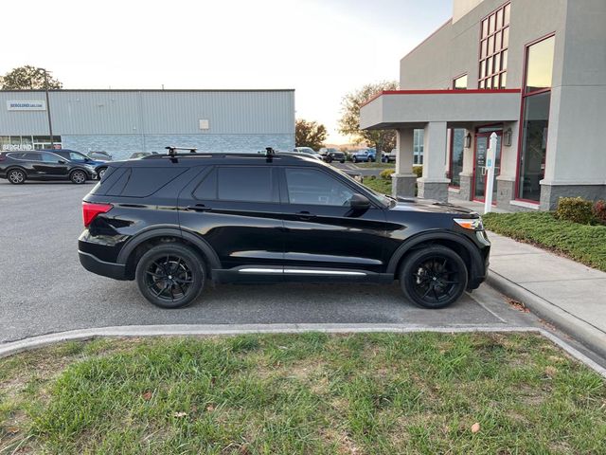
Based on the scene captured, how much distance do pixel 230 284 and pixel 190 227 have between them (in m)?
1.27

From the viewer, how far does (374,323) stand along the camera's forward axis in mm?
4578

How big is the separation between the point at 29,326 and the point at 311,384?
3006 mm

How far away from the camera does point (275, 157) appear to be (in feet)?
16.9

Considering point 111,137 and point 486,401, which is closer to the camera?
point 486,401

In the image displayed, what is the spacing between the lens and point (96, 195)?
16.7 feet

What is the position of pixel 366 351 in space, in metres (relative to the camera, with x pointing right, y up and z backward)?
(0.54, -1.05, -3.82)

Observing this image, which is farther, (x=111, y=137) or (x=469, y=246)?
(x=111, y=137)

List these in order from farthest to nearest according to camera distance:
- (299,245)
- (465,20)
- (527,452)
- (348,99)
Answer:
(348,99)
(465,20)
(299,245)
(527,452)

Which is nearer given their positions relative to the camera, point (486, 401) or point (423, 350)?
point (486, 401)

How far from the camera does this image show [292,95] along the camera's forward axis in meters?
38.4

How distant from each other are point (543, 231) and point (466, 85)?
29.1 ft

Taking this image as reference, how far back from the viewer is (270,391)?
3193 millimetres

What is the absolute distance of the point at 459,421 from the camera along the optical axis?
2855 millimetres

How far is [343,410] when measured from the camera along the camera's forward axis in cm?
297

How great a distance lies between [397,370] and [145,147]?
3897cm

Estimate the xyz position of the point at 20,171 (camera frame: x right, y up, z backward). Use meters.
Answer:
(-13.60, 2.71, -21.72)

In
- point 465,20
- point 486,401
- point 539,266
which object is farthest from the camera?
point 465,20

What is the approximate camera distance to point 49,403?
118 inches

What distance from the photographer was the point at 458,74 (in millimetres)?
15945

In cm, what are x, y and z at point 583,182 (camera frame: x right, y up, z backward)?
(657, 105, -1057)

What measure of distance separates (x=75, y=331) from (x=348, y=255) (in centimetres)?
284

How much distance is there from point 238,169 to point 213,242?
883mm
